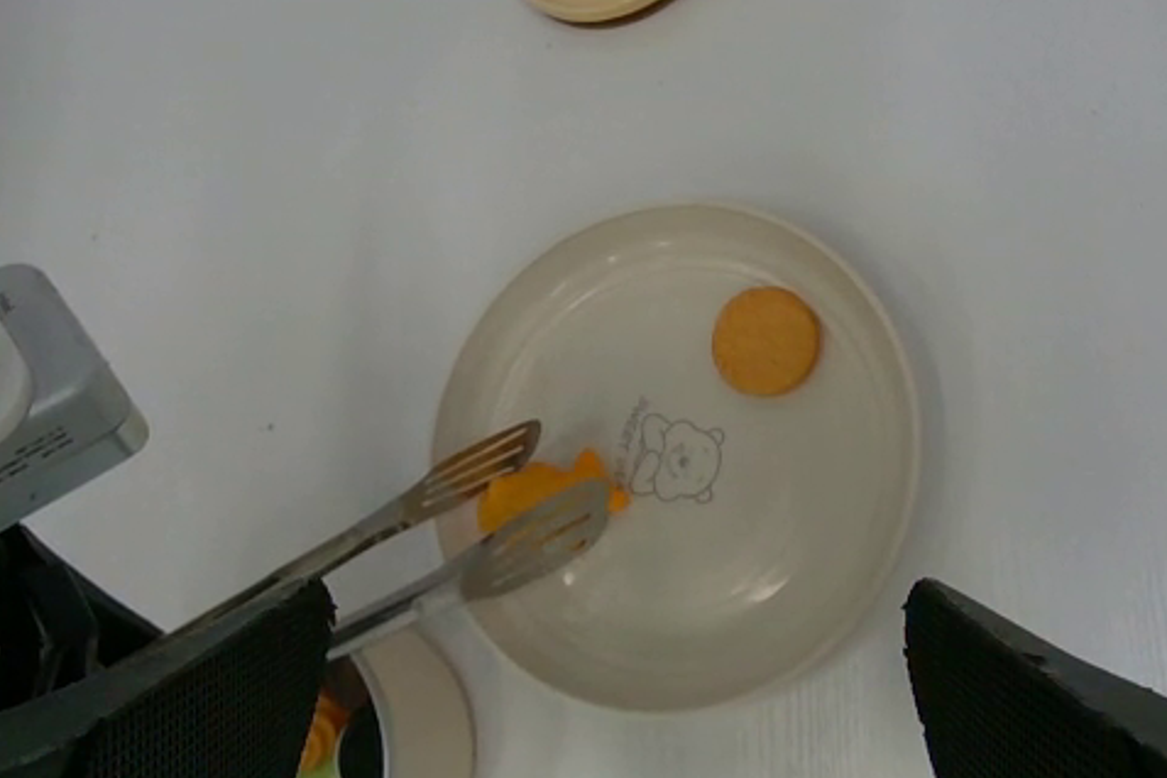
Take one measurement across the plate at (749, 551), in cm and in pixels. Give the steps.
Physical size: about 19.3 cm
Edge pixels: (626, 217), (742, 695)
Size in the image = sqrt((742 - 626)^2 + (695 - 217)^2) = 492 px
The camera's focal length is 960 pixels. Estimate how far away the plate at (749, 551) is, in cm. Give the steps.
Distance from the camera = focal length * physical size / size in the image = 960 * 19.3 / 492 = 37.7 cm
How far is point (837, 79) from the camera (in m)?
0.389
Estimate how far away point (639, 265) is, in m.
0.396
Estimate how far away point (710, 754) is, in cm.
36.1
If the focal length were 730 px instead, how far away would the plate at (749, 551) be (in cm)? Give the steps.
Distance from the camera = focal length * physical size / size in the image = 730 * 19.3 / 492 = 28.6 cm
